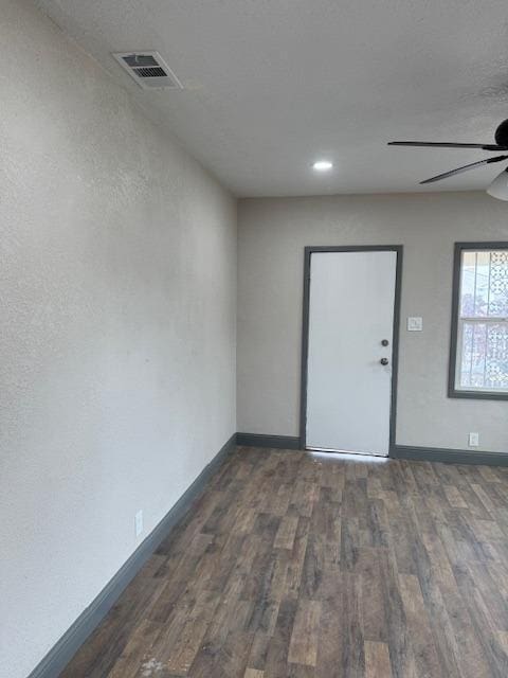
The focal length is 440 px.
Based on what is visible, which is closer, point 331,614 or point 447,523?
point 331,614

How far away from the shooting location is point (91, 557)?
2045 millimetres

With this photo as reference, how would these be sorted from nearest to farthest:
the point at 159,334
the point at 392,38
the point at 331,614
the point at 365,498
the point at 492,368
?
the point at 392,38 < the point at 331,614 < the point at 159,334 < the point at 365,498 < the point at 492,368

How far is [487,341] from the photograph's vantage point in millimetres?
4129

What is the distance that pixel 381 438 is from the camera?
14.3 feet

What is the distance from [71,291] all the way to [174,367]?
1.21 metres

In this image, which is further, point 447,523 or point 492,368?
point 492,368

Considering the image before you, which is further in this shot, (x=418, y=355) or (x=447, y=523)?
(x=418, y=355)

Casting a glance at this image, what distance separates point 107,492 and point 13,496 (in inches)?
26.1

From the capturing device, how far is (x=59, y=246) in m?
1.76

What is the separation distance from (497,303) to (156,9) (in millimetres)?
3720

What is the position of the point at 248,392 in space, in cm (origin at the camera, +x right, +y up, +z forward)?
(-6, -56, 465)

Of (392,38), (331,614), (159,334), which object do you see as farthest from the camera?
(159,334)

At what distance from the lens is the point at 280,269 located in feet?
14.7

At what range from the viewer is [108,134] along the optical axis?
209 centimetres

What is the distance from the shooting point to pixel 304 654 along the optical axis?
1910 mm

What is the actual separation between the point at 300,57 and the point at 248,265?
8.90 ft

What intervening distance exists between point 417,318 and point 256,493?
223 centimetres

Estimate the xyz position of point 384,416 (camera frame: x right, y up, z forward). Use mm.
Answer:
(1287, -766, 4332)

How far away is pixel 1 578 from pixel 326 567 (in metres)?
1.73

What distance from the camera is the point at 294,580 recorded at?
7.97 feet

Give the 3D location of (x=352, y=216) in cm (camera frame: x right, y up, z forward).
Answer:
(96, 119, 429)

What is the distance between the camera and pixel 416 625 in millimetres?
2090
